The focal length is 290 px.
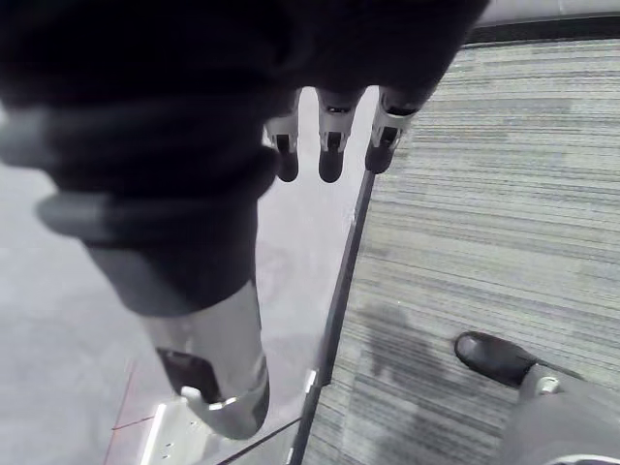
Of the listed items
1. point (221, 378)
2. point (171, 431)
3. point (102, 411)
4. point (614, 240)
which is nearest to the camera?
point (221, 378)

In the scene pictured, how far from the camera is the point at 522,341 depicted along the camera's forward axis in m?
0.539

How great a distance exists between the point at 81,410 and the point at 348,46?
31.8 cm

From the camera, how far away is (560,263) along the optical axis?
546 mm

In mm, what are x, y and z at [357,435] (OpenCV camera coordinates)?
(121, 417, 634)

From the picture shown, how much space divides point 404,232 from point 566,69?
1.580 ft

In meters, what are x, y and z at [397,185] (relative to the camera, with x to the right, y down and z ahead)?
(0.245, -0.149, 0.750)

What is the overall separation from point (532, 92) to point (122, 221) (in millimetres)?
878

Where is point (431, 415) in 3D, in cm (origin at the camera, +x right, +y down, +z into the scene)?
(25.5, 33.9, 57.6)

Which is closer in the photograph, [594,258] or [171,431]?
[171,431]

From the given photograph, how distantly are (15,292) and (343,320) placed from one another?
62.7 cm

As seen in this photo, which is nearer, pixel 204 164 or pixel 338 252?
pixel 204 164

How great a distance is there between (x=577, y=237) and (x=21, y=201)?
787mm

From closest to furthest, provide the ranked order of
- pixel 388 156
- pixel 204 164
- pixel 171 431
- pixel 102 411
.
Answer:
pixel 204 164
pixel 388 156
pixel 102 411
pixel 171 431

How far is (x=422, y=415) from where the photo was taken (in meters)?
0.584

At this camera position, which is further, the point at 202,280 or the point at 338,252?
the point at 338,252

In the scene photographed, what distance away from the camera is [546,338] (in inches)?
20.58

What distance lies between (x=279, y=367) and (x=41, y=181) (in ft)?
1.416

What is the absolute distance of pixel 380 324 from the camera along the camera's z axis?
0.677 metres

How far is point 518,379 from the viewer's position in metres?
0.501

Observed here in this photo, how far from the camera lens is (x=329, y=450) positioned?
0.656 meters

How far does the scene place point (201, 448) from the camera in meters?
0.369

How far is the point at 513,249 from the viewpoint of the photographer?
58.9 centimetres
